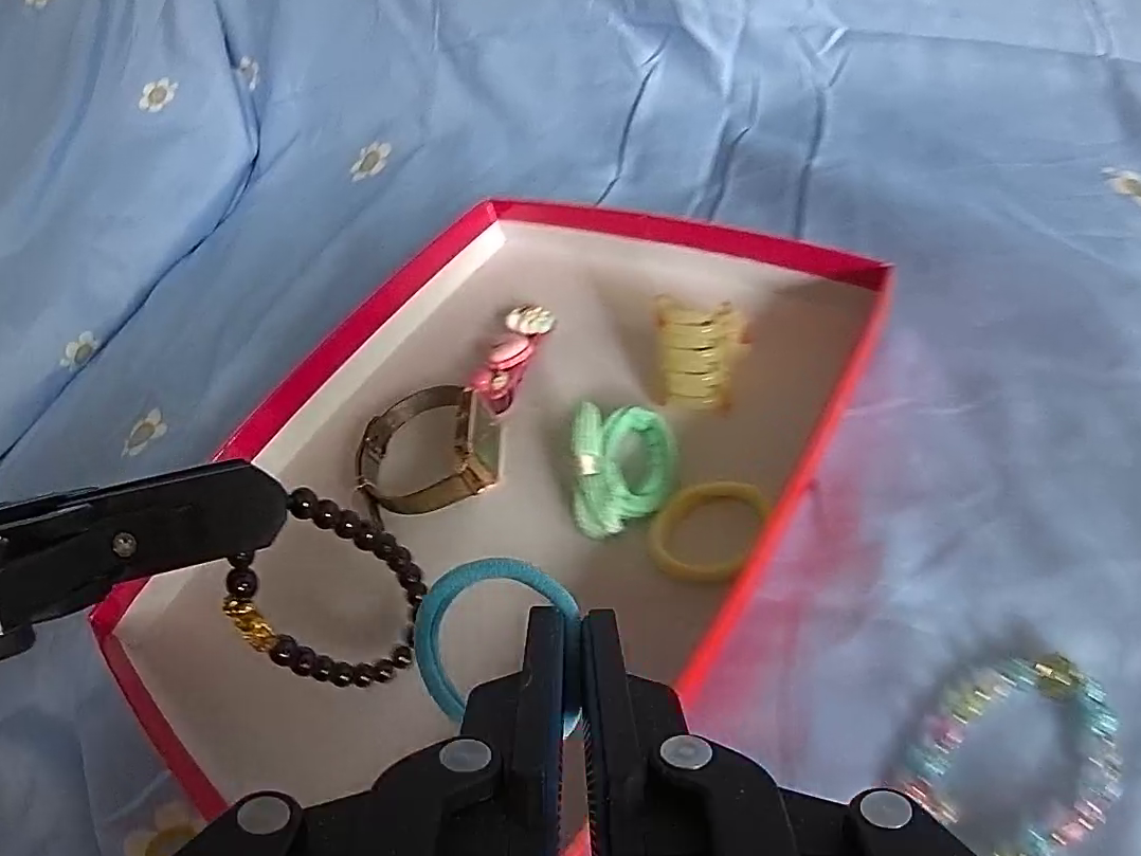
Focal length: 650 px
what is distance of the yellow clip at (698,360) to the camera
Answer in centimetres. 22.1
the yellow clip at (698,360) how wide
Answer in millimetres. 32
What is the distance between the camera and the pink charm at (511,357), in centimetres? 26.4
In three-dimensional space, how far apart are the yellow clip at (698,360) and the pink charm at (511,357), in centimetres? 8.0
